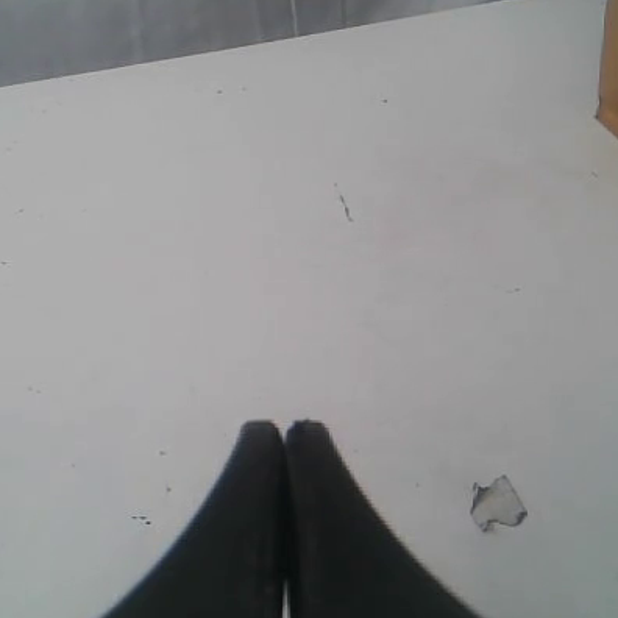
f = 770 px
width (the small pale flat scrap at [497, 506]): 1.9 centimetres
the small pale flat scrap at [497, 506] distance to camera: 29.3 centimetres
